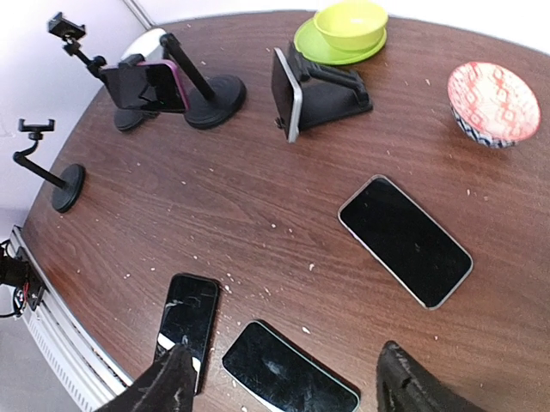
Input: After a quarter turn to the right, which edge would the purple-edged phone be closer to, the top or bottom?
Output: top
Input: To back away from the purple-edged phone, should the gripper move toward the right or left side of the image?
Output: right
